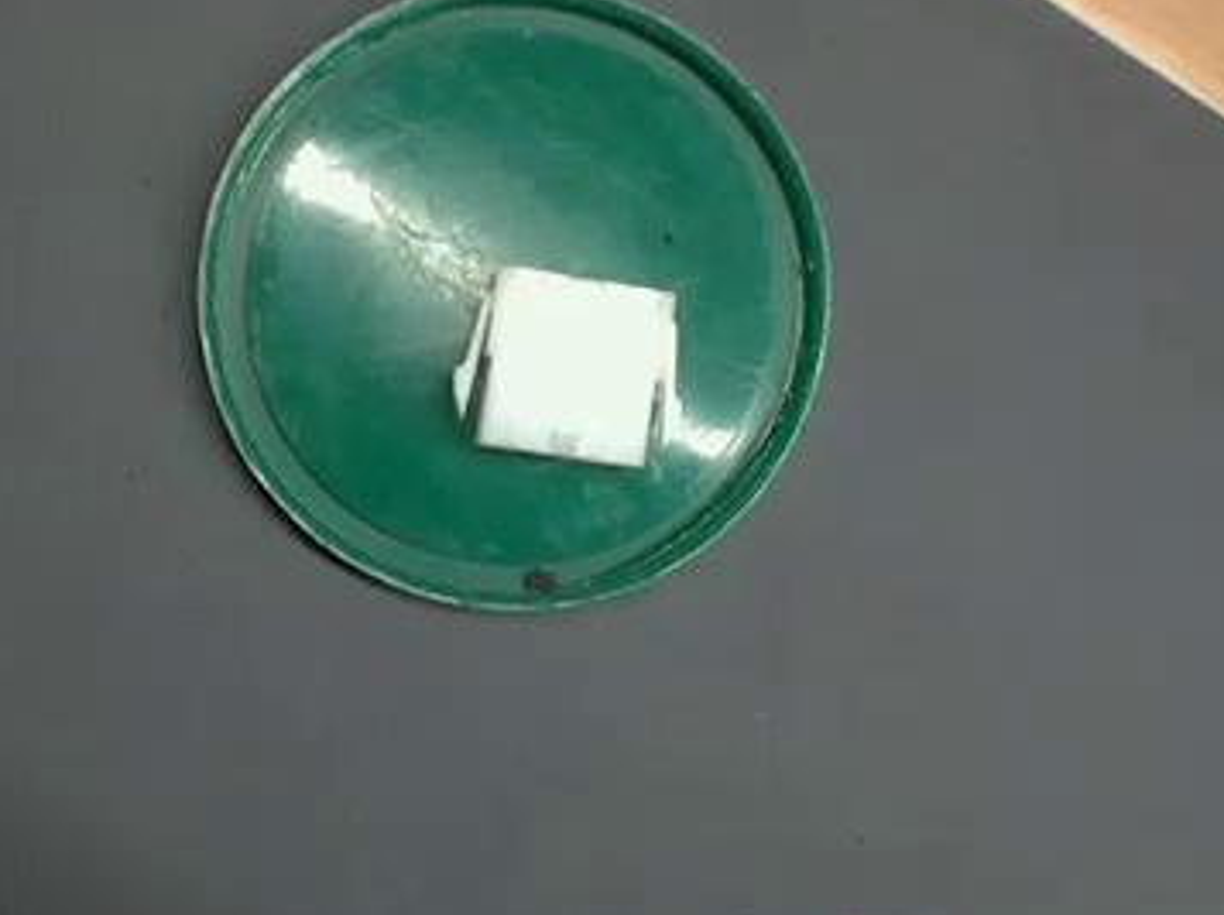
Does the terminal surpass 4 cm in width? Reply YES or NO.
NO
Camera-to-terminal range?
28.3 cm
